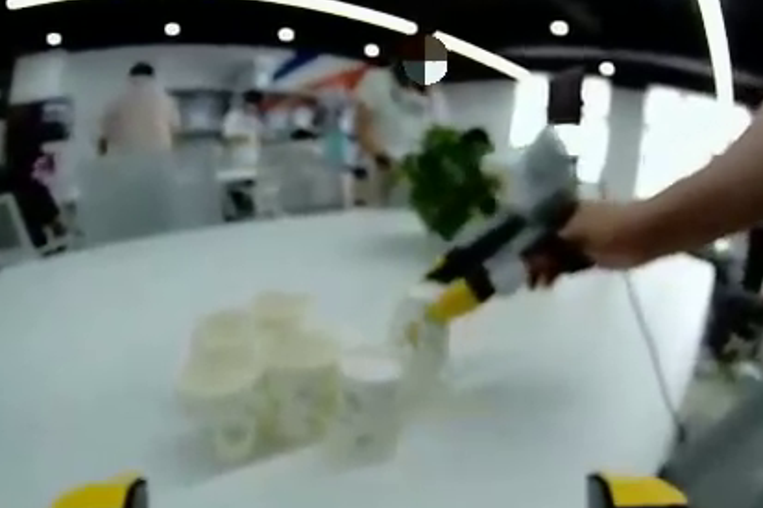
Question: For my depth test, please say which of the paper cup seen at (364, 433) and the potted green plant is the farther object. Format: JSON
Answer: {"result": "potted green plant"}

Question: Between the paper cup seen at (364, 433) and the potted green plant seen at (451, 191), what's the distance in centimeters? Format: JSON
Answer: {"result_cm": 62.1}

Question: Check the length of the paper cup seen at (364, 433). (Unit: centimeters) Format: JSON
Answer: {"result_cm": 9.8}

